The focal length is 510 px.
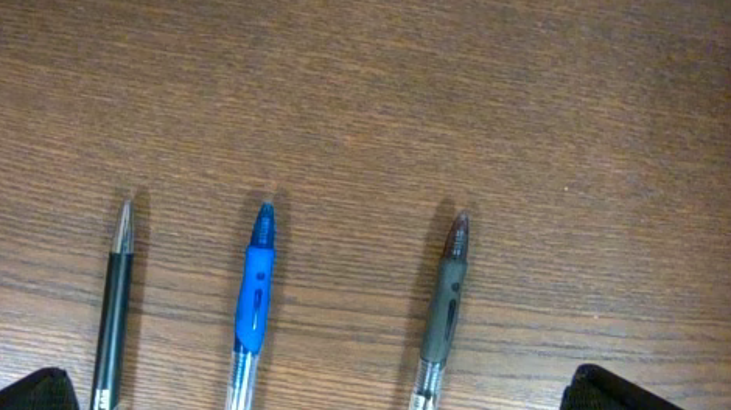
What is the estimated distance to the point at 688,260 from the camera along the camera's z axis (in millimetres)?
210

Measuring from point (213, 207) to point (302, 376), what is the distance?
7.6cm

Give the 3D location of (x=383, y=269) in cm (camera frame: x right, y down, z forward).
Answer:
(0.7, 2.6, 20.1)

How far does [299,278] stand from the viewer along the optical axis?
0.20 m

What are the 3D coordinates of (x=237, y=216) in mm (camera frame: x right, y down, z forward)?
(-50, 5, 195)

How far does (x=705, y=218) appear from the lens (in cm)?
20.9

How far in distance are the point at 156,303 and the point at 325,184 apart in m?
0.08

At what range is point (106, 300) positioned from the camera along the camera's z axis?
0.611 ft

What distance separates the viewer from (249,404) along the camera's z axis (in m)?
0.20

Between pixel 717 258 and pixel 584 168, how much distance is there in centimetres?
6.6

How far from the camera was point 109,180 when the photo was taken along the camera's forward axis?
19.1 cm

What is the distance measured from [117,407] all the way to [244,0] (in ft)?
0.55

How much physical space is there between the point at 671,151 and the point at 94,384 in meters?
0.24

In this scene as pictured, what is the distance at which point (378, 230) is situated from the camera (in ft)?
0.66

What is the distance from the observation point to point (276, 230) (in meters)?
0.20

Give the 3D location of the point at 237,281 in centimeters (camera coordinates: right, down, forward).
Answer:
(-5.1, 3.1, 19.6)

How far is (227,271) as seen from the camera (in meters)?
0.20

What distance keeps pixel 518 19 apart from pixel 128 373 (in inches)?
8.18
